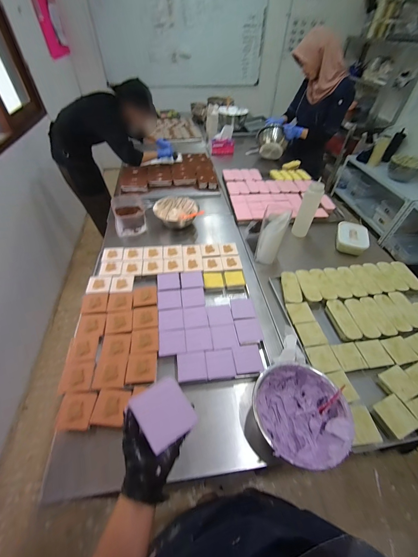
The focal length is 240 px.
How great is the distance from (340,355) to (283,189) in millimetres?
1017

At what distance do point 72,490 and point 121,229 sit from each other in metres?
0.954

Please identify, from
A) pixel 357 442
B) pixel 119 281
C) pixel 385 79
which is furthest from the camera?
pixel 385 79

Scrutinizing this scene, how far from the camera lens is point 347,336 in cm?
76.2

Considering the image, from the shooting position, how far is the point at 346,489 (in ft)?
3.391

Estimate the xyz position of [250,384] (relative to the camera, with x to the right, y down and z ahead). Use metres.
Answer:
(0.118, 0.308, 0.674)

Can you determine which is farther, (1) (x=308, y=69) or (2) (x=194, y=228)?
(1) (x=308, y=69)

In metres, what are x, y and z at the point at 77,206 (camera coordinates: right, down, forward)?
(-1.165, -0.632, 2.080)

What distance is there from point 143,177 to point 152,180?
0.068 meters

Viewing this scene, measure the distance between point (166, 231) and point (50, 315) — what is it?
3.279 feet

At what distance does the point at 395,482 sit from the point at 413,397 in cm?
77.4

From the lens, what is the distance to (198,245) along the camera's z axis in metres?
1.035

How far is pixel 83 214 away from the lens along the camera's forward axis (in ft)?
7.060

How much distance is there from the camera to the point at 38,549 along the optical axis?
860 mm

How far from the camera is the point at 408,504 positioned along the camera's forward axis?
98.1cm

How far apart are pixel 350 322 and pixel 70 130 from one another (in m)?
1.706

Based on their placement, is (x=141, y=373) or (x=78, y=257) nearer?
(x=141, y=373)

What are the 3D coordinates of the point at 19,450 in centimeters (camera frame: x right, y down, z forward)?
(-87.6, 79.3, 105.0)

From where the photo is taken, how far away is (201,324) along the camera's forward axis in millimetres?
771

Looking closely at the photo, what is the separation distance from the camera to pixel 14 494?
0.945 metres

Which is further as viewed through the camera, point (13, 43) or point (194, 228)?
point (13, 43)

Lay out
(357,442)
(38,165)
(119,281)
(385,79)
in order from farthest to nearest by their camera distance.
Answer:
(385,79) → (38,165) → (119,281) → (357,442)

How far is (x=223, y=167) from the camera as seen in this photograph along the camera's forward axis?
1798 millimetres
